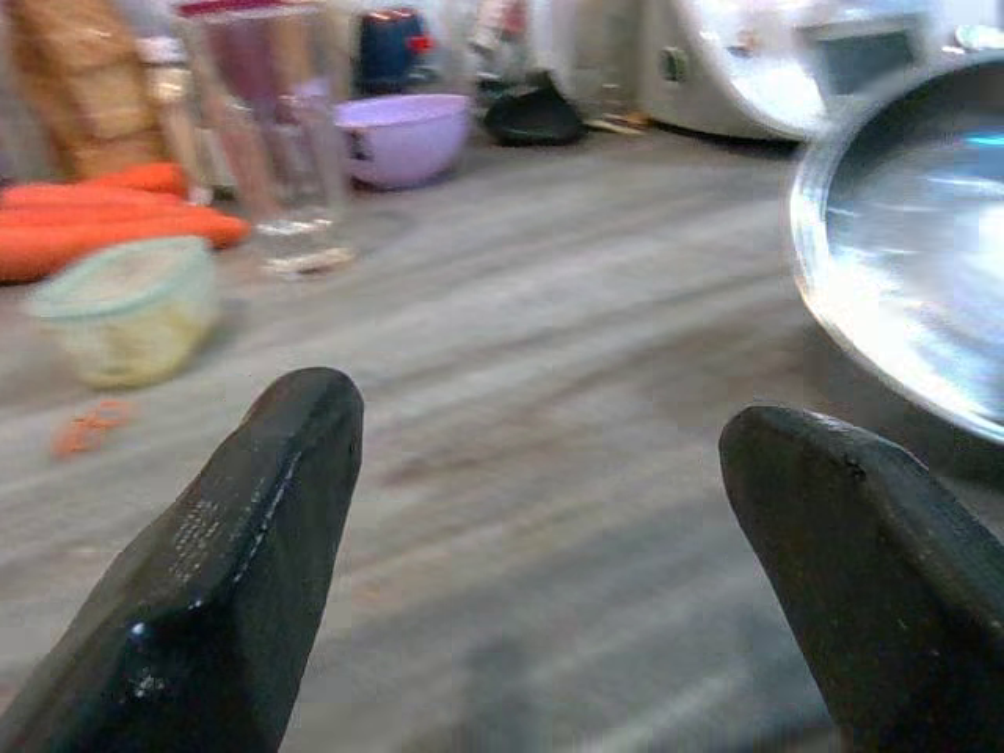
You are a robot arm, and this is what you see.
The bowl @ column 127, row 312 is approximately 7.7 cm in width.
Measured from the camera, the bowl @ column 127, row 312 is 27.1 cm away.
